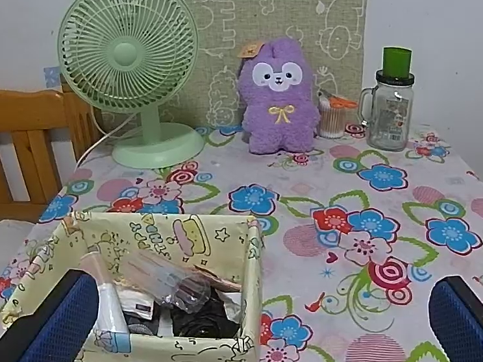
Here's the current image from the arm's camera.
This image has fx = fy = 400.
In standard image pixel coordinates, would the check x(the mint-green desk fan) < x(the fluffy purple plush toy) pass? yes
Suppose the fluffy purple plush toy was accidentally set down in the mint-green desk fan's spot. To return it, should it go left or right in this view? right
